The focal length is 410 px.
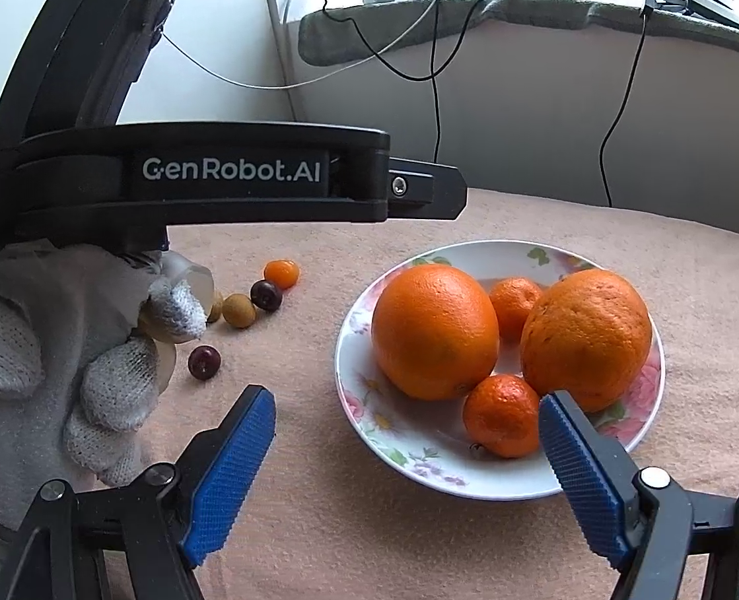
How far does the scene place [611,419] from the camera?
164 mm

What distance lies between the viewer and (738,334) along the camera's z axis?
0.194 m

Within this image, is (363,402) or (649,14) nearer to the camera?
(363,402)

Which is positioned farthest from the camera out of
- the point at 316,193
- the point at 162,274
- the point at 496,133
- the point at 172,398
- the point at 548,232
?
the point at 496,133

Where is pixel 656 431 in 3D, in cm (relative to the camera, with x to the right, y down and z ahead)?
(15.1, 7.2, 16.9)

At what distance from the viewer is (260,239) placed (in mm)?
388

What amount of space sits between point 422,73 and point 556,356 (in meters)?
0.446

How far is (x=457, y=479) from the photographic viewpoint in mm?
155

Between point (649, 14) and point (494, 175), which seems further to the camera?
point (494, 175)

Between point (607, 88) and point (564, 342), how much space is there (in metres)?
0.376

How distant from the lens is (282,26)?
52.9 cm

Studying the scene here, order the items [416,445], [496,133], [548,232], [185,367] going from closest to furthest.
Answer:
[416,445], [185,367], [548,232], [496,133]

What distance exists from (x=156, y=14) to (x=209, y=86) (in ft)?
1.567

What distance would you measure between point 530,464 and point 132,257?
17.2cm

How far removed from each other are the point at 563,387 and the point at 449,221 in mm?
222

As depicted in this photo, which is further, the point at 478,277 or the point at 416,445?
the point at 478,277

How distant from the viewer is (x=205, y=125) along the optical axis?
0.066 metres

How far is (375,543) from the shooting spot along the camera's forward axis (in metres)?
0.164

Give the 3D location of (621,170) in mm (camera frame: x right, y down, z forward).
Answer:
(303, -157, 406)

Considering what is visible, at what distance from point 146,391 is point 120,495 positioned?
0.045 metres

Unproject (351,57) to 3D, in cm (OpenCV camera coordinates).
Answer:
(-3.1, -34.4, 50.6)

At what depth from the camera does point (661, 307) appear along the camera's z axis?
23.0 cm

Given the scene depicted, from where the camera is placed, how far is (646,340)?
0.491 ft
